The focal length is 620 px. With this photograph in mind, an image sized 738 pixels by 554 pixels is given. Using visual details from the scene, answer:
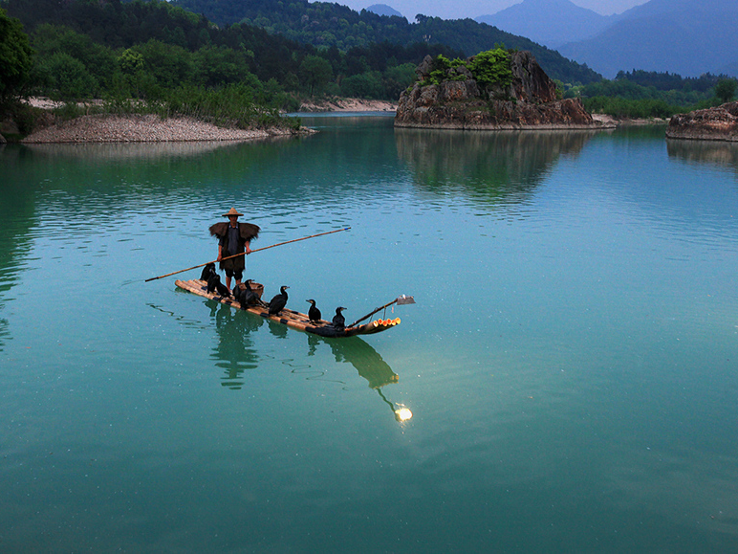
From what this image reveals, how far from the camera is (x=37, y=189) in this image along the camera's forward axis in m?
32.0

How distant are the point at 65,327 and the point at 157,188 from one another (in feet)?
70.5

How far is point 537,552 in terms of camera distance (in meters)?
7.03

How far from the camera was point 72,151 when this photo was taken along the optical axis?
52418 millimetres

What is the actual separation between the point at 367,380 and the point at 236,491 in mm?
3843

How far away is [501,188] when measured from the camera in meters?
36.9

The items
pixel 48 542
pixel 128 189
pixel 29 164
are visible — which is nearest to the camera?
pixel 48 542

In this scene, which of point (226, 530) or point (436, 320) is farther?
point (436, 320)

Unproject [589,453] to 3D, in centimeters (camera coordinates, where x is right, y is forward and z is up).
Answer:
(320, 898, -255)

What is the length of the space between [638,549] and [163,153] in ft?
172

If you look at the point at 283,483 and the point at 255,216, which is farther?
the point at 255,216

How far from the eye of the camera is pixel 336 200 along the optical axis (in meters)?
31.8

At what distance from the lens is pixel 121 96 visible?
6729 centimetres

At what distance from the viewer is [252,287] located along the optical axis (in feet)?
48.7

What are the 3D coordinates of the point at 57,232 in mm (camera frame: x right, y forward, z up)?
(-11176, 22550, 1581)

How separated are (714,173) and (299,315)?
42.1m

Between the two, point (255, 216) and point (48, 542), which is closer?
point (48, 542)

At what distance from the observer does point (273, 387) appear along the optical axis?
36.3ft

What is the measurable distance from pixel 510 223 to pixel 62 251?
16999 mm

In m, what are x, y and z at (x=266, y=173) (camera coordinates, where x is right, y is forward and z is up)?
(-6.89, 41.86, 6.92)

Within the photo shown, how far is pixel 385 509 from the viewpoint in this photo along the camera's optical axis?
7.69 m

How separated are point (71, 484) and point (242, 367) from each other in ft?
13.7

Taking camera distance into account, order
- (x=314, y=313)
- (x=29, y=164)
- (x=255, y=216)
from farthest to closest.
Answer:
1. (x=29, y=164)
2. (x=255, y=216)
3. (x=314, y=313)
